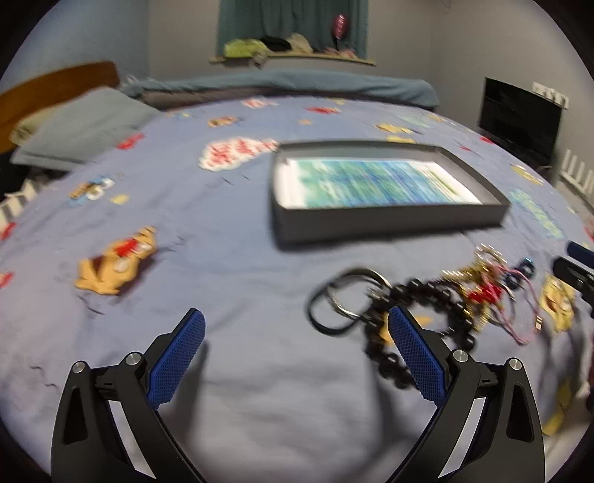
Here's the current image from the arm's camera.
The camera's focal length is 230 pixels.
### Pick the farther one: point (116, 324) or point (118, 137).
Point (118, 137)

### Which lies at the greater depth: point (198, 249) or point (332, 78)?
Point (332, 78)

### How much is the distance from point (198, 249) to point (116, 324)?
About 104 mm

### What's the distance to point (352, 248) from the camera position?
About 199 mm

